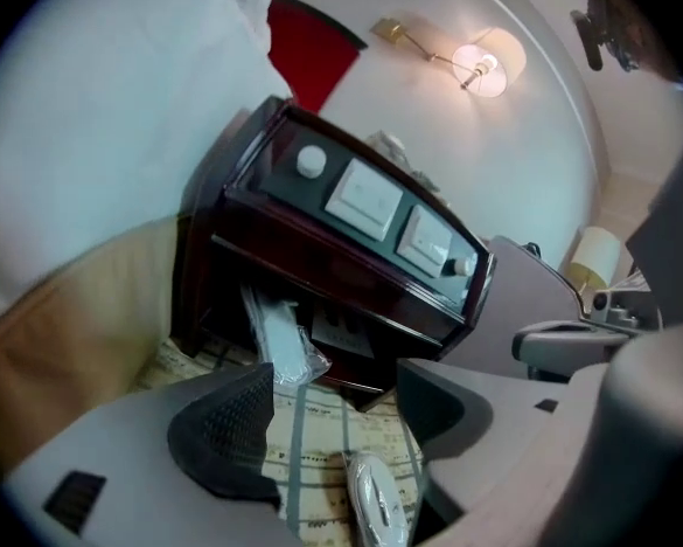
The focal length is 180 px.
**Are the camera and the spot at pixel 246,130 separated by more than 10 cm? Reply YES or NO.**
YES

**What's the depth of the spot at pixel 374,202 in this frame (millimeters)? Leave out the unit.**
226

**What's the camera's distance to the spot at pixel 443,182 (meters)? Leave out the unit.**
0.660

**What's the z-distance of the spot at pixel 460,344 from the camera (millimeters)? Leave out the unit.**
597

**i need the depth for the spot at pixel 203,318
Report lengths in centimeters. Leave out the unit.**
28.1

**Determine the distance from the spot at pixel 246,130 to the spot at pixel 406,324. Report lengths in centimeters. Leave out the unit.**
37.4

